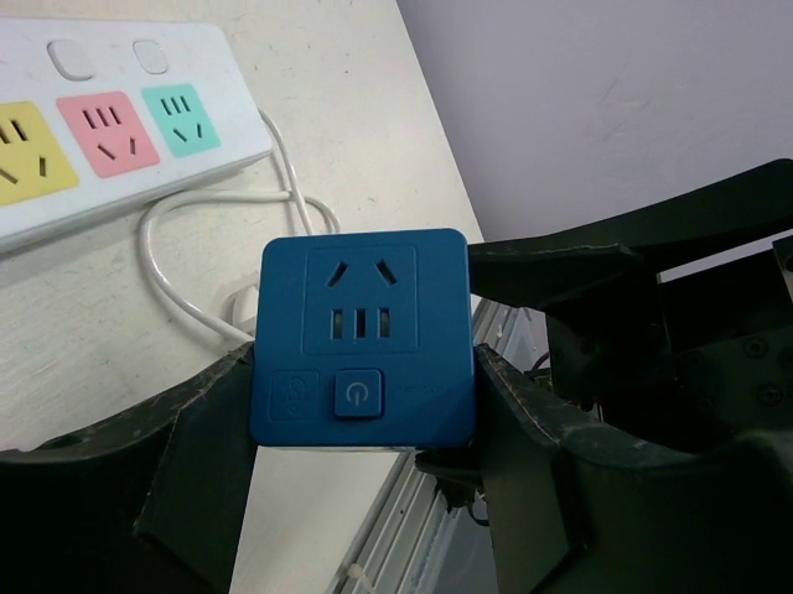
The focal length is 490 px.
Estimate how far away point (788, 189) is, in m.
0.144
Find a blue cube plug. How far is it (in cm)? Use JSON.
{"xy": [364, 353], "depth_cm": 12.7}
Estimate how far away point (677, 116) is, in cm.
57.1
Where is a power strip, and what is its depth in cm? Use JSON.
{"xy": [125, 114], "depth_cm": 21.6}
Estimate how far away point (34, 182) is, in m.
0.179
